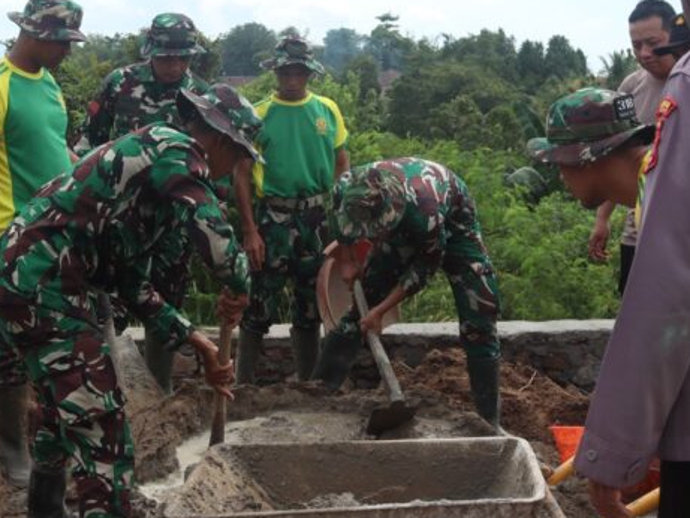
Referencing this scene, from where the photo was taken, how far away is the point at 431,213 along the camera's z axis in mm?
4905

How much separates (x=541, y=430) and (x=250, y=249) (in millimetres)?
1698

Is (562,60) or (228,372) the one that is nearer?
(228,372)

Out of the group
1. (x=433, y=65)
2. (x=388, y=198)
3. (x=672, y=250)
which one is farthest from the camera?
(x=433, y=65)

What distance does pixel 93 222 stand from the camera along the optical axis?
11.1 feet

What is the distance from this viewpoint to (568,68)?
3197 centimetres

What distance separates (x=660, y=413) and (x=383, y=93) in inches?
874

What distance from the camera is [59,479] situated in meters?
4.10

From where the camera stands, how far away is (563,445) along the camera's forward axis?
161 inches

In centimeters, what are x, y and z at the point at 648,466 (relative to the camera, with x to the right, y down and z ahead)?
(57, 39, 213)

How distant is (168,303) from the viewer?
13.0ft

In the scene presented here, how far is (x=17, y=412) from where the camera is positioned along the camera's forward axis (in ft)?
15.3

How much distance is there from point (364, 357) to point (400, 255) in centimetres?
114

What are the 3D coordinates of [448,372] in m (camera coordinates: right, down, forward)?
(0.55, 0.60, 6.00)

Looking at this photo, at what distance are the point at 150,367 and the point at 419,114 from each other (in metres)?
14.6

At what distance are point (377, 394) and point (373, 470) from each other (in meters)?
2.06

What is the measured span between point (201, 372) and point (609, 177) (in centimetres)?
355

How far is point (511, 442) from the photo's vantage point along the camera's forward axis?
11.6 ft

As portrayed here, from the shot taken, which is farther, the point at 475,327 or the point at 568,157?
the point at 475,327

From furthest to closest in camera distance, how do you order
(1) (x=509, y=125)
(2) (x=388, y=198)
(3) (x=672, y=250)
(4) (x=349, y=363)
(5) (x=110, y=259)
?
(1) (x=509, y=125)
(4) (x=349, y=363)
(2) (x=388, y=198)
(5) (x=110, y=259)
(3) (x=672, y=250)

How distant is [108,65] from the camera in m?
17.7

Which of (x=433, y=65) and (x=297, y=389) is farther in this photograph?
(x=433, y=65)

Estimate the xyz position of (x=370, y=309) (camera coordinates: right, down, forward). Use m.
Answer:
(0.12, 0.24, 5.44)
